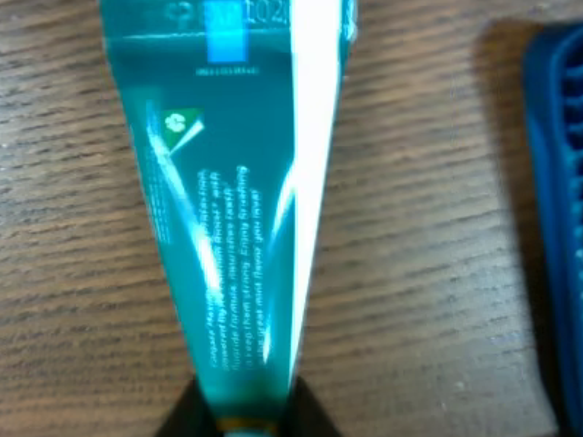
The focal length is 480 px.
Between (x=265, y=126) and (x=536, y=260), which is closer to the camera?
(x=265, y=126)

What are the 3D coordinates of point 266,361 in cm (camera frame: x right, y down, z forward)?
(-0.4, 2.1, 6.9)

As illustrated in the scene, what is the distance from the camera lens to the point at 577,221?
0.079m

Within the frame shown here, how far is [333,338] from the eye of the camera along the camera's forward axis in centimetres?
9.5

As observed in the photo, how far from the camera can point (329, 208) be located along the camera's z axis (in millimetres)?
84

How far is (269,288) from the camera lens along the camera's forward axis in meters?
0.066

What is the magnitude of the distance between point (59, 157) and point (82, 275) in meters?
0.022

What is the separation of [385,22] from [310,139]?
2.5 centimetres

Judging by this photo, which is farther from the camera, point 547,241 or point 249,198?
point 547,241

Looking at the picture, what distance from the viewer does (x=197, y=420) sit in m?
0.070

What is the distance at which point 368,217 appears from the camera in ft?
0.279

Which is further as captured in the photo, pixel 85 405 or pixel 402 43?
pixel 85 405

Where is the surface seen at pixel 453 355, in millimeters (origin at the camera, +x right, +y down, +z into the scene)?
(33, 28, 99)

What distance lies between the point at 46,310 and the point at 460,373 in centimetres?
8.4

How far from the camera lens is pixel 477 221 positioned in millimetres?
88

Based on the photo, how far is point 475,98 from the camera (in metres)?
0.079

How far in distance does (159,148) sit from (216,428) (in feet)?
0.142

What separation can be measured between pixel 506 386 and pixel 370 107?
0.068 m

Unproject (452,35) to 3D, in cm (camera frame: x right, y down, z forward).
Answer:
(2.5, -2.8, 7.5)

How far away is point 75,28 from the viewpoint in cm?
6.9

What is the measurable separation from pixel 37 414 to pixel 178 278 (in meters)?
0.058
